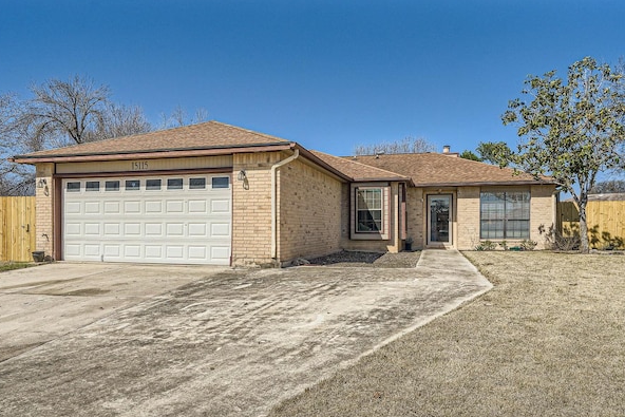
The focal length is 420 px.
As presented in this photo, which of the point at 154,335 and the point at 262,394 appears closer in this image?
the point at 262,394

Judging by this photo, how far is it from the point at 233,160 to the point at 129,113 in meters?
20.9

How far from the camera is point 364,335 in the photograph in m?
4.55

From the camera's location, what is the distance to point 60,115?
964 inches

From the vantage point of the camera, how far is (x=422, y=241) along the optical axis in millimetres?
17400

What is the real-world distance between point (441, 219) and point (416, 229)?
1.17 meters

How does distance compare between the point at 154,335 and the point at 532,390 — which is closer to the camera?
the point at 532,390

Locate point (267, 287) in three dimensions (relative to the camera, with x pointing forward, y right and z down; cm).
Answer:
(740, -80, 141)

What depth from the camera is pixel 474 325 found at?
4845 mm

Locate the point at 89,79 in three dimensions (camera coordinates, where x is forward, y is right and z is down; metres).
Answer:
(24.72, -13.34, -7.69)

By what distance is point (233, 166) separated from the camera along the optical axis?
10.0m

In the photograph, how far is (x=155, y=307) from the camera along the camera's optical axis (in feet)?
19.4

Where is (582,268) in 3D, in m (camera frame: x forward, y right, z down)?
(10.28, 6.59, 1.47)

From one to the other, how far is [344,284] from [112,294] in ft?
13.2

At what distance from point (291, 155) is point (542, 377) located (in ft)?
24.3

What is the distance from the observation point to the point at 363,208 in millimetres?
15991

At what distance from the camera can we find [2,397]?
3.13 metres

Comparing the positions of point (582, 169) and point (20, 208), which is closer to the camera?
point (20, 208)

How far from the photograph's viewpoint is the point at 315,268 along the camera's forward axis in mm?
9887

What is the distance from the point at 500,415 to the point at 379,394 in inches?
31.6

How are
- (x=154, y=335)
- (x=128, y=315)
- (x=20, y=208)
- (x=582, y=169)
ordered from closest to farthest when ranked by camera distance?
(x=154, y=335) < (x=128, y=315) < (x=20, y=208) < (x=582, y=169)

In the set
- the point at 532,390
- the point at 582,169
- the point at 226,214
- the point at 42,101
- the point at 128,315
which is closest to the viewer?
the point at 532,390

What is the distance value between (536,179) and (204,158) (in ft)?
40.7
